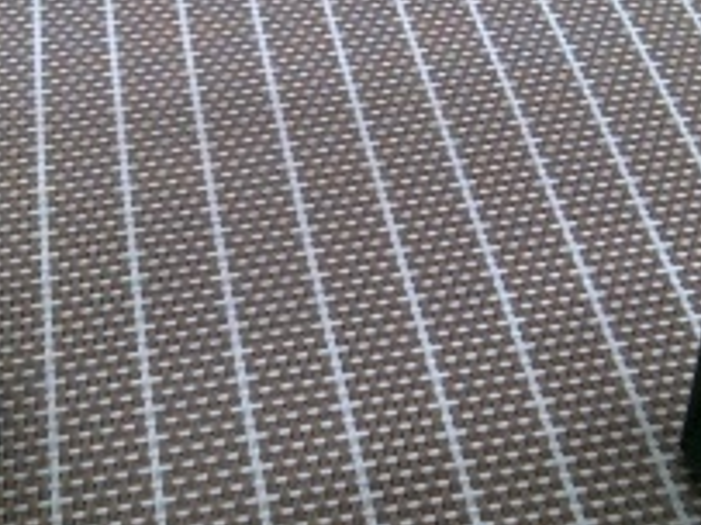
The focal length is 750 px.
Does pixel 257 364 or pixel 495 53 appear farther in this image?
pixel 495 53

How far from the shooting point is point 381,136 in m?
0.12

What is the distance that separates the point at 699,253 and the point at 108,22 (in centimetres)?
10.2

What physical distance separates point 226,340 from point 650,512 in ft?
0.19

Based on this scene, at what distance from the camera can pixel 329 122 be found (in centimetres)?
12.1

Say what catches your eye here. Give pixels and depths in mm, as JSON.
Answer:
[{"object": "mat", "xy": [336, 288], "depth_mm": 107}]

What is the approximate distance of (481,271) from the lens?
111mm

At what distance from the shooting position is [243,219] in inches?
4.38

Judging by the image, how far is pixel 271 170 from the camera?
0.379 feet

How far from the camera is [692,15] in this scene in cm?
13.9

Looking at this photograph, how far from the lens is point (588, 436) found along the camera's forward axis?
0.329 ft

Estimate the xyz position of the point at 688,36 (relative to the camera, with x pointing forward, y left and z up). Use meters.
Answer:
(0.136, -0.058, 0.039)

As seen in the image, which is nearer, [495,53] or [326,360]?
[326,360]

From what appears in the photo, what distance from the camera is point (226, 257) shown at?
108 mm

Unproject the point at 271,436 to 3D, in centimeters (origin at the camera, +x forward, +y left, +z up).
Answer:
(9.6, 1.0, -2.3)

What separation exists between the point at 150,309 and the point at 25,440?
0.02m
